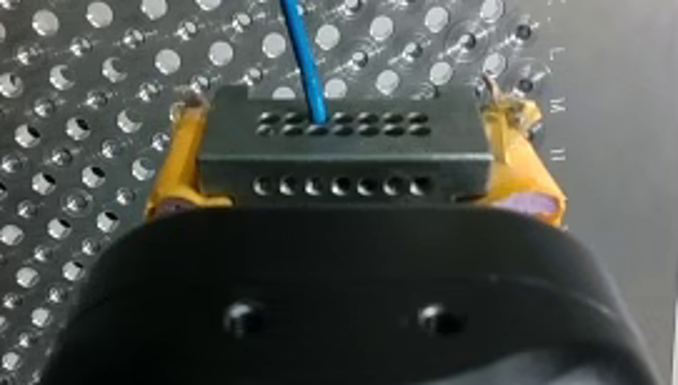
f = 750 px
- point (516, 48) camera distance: 11 inches.
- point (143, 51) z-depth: 11 inches.
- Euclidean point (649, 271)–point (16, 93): 11 inches.
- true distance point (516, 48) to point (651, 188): 3 inches.
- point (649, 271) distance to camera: 13 inches.
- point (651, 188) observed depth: 12 inches.
